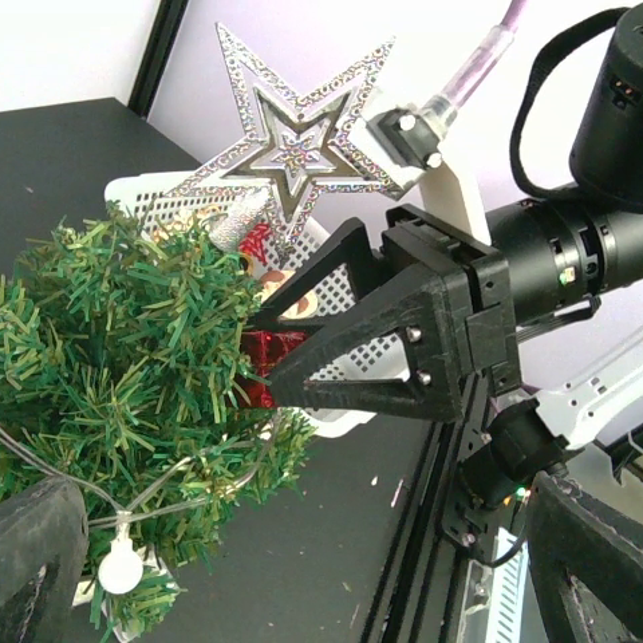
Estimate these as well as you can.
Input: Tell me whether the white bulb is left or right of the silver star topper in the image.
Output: left
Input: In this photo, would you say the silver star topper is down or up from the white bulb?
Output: up
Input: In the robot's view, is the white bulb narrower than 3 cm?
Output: Yes.
